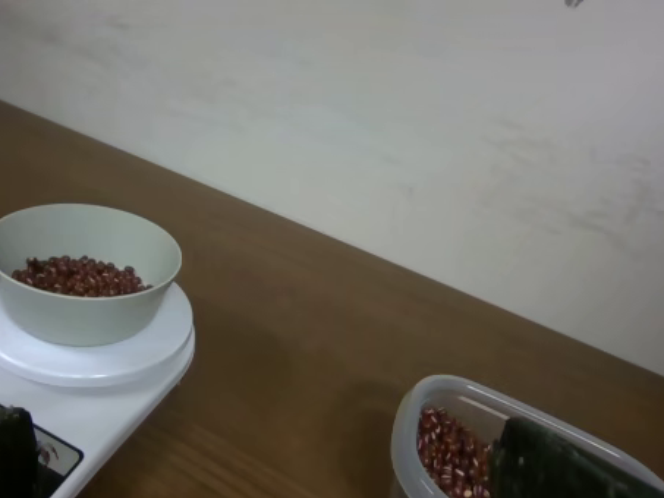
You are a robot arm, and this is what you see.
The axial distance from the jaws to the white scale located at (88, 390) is 15 cm.
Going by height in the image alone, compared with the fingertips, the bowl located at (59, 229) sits higher.
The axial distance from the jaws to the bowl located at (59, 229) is 25 cm.
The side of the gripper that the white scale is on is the left.
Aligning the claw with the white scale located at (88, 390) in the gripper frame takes 11 cm left and 12 cm down.
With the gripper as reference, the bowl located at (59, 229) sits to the left.
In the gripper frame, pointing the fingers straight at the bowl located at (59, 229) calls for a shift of 16 cm left and 5 cm down.
